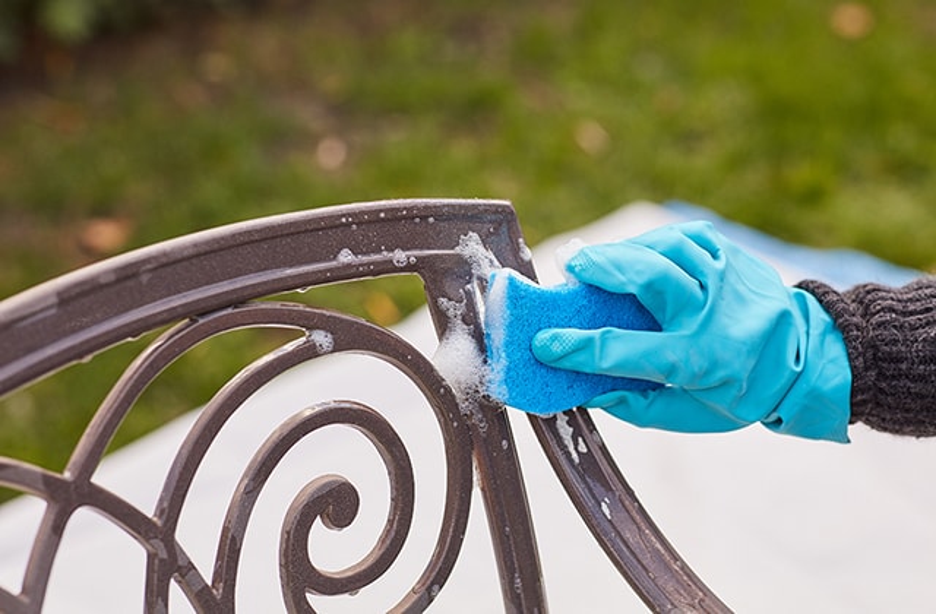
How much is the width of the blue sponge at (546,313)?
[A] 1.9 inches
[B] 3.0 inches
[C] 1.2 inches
[B]

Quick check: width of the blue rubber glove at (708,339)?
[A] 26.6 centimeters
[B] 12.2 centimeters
[B]

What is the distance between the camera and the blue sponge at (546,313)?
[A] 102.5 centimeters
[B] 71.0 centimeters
[A]

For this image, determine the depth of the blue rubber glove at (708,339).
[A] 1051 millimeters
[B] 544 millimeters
[A]

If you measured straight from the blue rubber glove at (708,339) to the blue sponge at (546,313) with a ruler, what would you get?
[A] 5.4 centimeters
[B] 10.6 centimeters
[B]

